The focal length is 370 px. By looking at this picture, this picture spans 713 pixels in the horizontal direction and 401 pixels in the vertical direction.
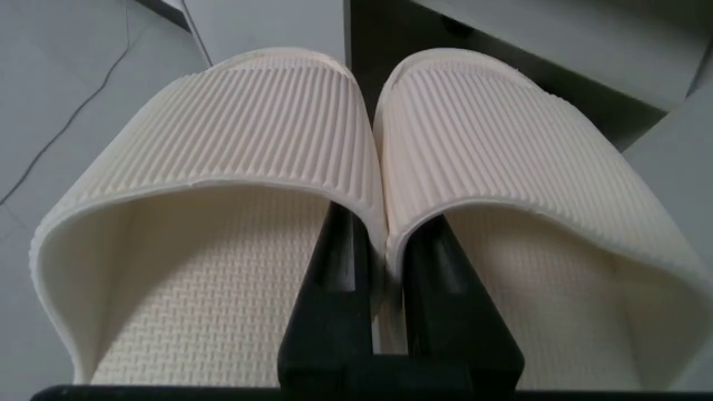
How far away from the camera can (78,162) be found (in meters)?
1.033
